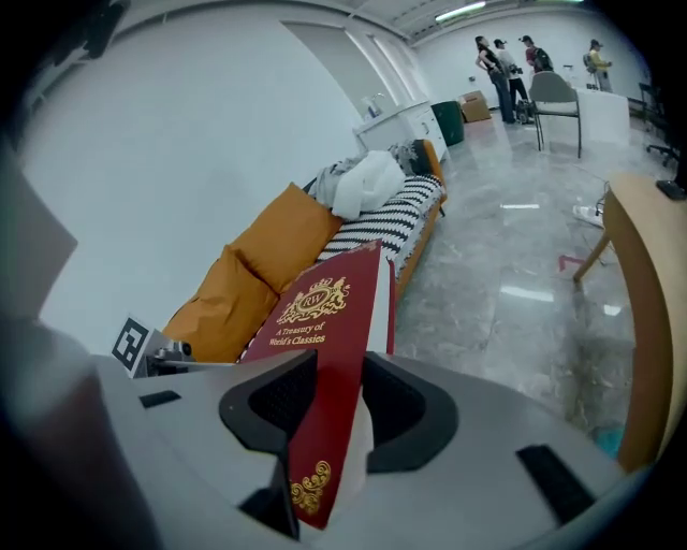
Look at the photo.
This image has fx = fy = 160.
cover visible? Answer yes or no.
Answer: Yes
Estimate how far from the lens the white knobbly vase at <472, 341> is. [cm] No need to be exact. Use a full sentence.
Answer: I can't find the white knobbly vase in this picture.
